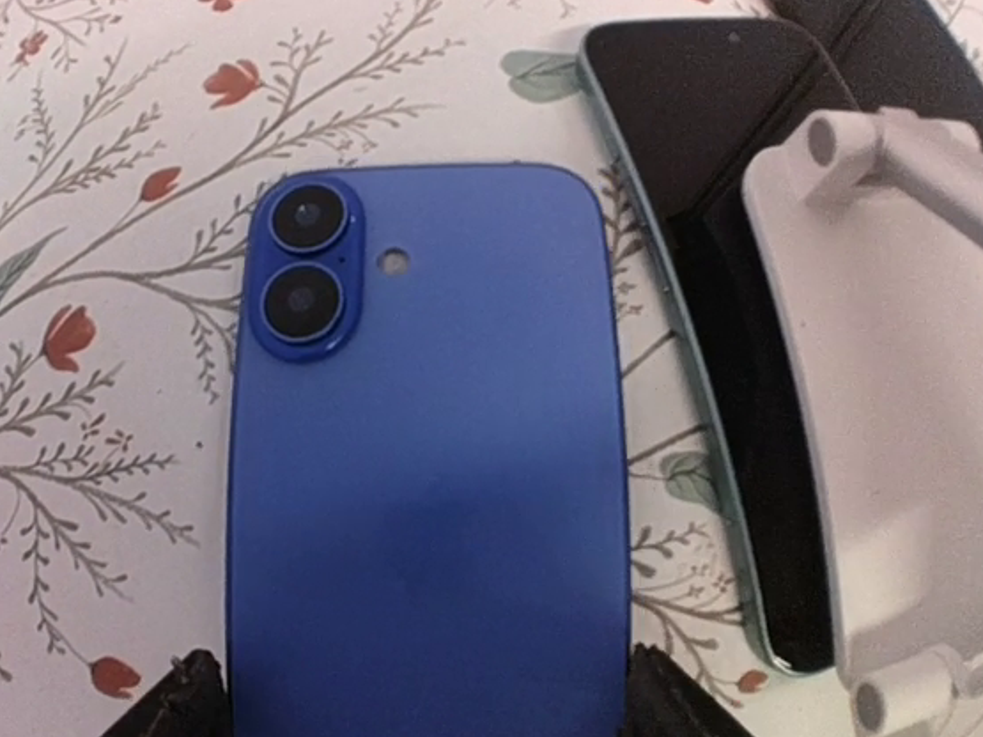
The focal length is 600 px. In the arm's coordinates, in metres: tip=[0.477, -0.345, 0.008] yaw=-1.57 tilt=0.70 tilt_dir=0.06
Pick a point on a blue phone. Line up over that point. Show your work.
Blue phone: at (431, 521)
Going straight down, the gripper lands at: (425, 685)
Offset right in the picture ≈ 0.001 m
Offset up in the picture ≈ 0.028 m
Picture right, in the arm's axes = (cos(yaw), sin(yaw)) = (cos(-1.57), sin(-1.57)) = (0.001, -1.000)
Picture up, in the arm's axes = (-sin(yaw), cos(yaw)) = (1.000, 0.001)
Move = offset right · picture right + offset up · picture up = 0.001 · (0.001, -1.000) + 0.028 · (1.000, 0.001) = (0.028, -0.001) m
Goal = tip + move = (0.477, -0.345) + (0.028, -0.001) = (0.505, -0.346) m
Distance to move = √(0.028² + (-0.001)²) = 0.028 m
Lined up before the move (within 0.02 m)? 0.028 ≥ 0.02, so no
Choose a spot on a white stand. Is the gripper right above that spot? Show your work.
White stand: at (872, 209)
Going straight down, the gripper lands at: (425, 685)
Offset right in the picture ≈ 0.092 m
Offset up in the picture ≈ 0.084 m
Picture right, in the arm's axes = (cos(yaw), sin(yaw)) = (cos(-1.57), sin(-1.57)) = (0.001, -1.000)
Picture up, in the arm's axes = (-sin(yaw), cos(yaw)) = (1.000, 0.001)
Move = offset right · picture right + offset up · picture up = 0.092 · (0.001, -1.000) + 0.084 · (1.000, 0.001) = (0.084, -0.092) m
Goal = tip + move = (0.477, -0.345) + (0.084, -0.092) = (0.561, -0.437) m
Distance to move = √(0.084² + (-0.092)²) = 0.125 m
Lined up (within 0.02 m)? 0.125 ≥ 0.02, so no
